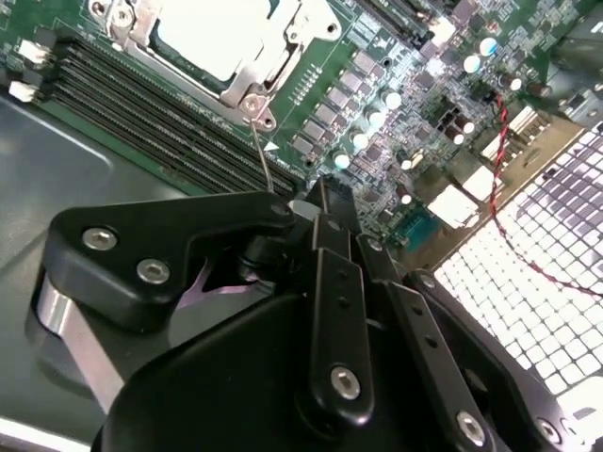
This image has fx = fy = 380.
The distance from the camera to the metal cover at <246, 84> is 0.184 m.
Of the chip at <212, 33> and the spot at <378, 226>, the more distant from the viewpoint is the spot at <378, 226>.
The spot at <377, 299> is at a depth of 0.099 m.
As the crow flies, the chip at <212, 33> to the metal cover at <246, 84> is 0.026 m.
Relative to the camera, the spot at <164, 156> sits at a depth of 0.207 m.
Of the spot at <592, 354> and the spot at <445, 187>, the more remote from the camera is the spot at <445, 187>.
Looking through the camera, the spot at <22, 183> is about 0.158 m away.
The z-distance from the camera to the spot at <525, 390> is 0.085 m.
